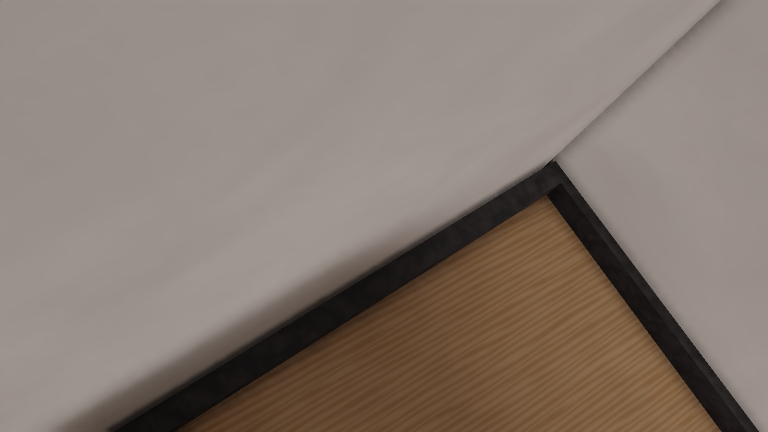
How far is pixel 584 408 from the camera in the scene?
1.631 metres

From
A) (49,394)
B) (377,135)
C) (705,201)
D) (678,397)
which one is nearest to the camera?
(377,135)

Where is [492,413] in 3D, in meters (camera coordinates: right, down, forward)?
(0.270, 0.491, 1.576)

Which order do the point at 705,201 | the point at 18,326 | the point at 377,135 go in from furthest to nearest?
1. the point at 705,201
2. the point at 377,135
3. the point at 18,326

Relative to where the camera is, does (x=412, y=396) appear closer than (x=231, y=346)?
No

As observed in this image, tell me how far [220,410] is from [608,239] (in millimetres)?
1087

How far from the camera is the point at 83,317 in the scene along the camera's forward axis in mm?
612

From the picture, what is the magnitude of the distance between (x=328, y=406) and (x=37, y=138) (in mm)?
1272

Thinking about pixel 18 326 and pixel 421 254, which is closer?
pixel 18 326

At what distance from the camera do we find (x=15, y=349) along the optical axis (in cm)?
57.8

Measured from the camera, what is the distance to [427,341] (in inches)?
63.18

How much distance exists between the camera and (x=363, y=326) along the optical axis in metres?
1.584

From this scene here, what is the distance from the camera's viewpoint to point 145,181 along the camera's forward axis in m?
0.441

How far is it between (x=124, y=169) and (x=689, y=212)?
136.3 centimetres

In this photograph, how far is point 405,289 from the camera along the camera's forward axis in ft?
5.382

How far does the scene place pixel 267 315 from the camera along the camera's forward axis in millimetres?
1239

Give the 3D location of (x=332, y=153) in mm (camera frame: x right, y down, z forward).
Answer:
(-51, -62, 624)

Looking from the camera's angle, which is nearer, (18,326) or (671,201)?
(18,326)

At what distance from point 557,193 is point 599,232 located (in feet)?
0.520

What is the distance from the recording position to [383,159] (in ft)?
2.467

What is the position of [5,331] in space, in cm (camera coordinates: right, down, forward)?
(-31.5, 9.6, 52.7)

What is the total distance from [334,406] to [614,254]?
2.757 feet

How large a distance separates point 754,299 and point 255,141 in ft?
4.394
